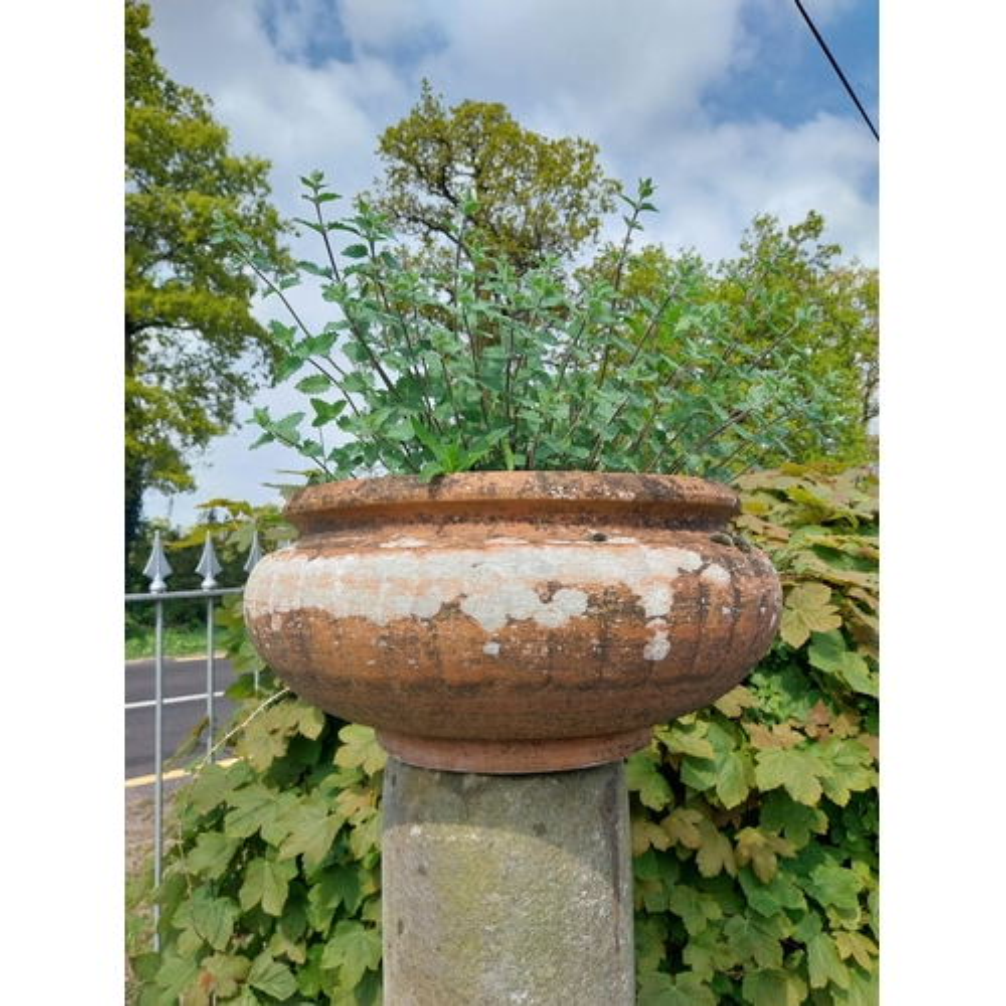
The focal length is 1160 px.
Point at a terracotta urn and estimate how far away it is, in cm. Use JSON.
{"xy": [514, 610], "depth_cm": 114.8}
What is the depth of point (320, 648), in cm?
118.9
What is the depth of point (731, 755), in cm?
152.2
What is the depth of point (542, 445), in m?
1.26
